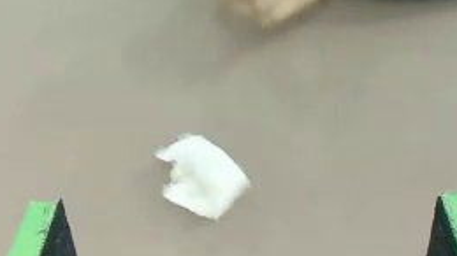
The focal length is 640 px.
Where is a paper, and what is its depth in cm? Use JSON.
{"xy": [210, 181], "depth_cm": 48.8}
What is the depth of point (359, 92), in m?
0.556
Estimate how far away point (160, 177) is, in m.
0.504
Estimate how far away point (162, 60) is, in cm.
55.6
